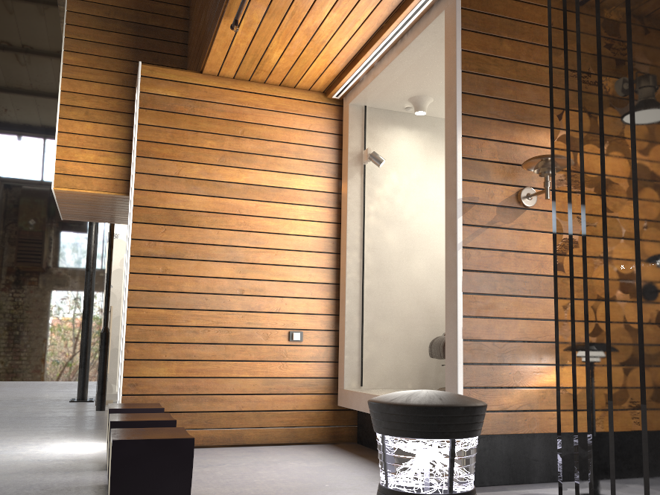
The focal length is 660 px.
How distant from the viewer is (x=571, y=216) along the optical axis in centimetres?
131

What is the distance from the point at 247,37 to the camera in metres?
4.93

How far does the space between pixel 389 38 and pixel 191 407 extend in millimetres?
3171

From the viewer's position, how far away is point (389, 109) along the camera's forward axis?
590 centimetres

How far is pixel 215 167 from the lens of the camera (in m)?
5.51

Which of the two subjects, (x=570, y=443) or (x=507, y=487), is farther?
(x=507, y=487)

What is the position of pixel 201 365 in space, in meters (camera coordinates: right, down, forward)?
(-1.02, 0.94, 5.24)

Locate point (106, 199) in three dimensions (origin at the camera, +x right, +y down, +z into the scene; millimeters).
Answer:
(-2206, -470, 6590)

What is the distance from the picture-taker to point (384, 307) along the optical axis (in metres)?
5.63

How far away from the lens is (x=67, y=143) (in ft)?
20.6

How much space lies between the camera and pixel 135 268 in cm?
519

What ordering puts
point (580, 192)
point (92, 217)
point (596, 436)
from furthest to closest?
point (92, 217) > point (580, 192) > point (596, 436)

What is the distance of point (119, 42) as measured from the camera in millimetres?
6585

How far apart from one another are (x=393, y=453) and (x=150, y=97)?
4.63 metres

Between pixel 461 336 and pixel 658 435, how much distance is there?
2656 millimetres

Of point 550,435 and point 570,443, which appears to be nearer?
point 570,443

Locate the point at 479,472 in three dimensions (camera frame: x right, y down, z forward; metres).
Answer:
(0.88, 1.33, 3.83)

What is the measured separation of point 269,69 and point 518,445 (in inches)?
137

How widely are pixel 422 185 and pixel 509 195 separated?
197cm

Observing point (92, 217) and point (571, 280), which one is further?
point (92, 217)

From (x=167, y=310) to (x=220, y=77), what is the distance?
201 cm

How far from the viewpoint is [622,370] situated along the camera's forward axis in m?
1.18

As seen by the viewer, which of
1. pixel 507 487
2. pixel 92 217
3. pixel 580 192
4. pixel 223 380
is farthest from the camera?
pixel 92 217
